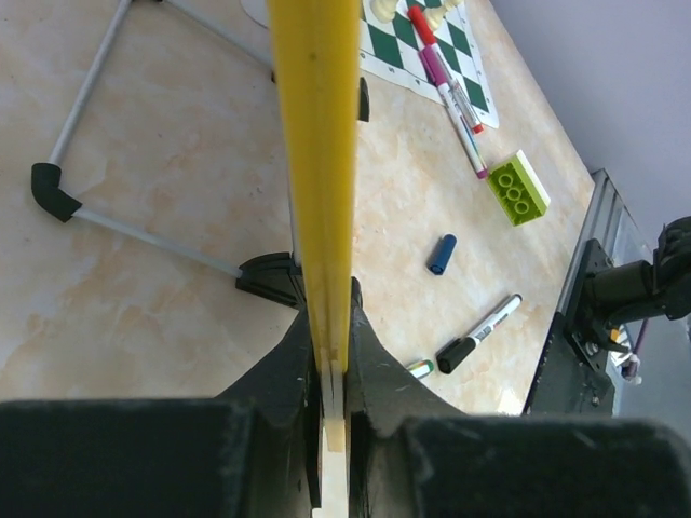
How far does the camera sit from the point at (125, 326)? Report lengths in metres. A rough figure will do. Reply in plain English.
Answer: Around 0.20 m.
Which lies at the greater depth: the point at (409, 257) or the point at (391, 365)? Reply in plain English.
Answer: The point at (409, 257) is more distant.
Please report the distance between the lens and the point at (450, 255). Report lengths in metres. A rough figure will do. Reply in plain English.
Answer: Around 0.37 m.
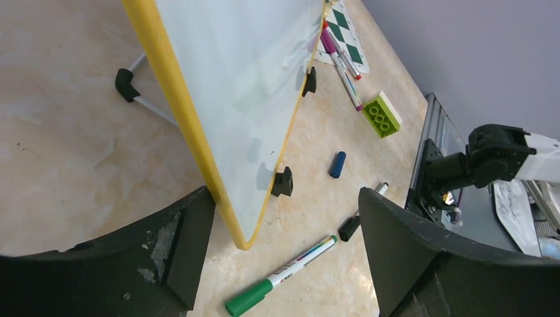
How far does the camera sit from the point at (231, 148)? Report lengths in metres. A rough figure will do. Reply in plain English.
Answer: Around 0.14 m.
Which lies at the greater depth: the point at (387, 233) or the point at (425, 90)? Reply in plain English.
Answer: The point at (425, 90) is more distant.
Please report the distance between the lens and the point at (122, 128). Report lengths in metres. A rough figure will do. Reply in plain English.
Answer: Around 0.21 m.
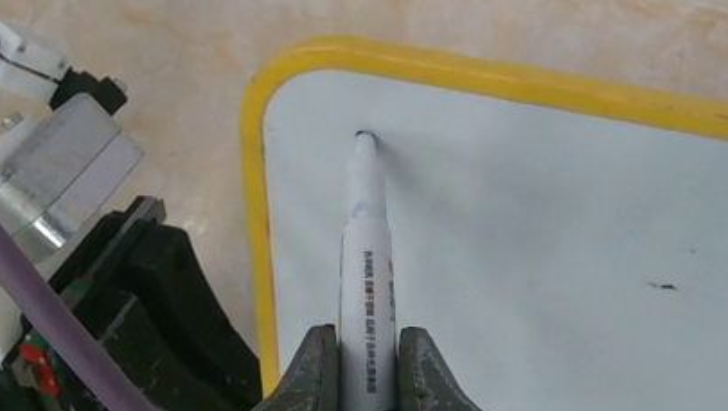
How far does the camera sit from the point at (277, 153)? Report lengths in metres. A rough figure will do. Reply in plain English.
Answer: Around 0.19 m.
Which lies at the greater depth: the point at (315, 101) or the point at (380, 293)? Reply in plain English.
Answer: The point at (315, 101) is more distant.
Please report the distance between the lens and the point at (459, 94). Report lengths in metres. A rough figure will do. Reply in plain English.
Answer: Around 0.17 m.
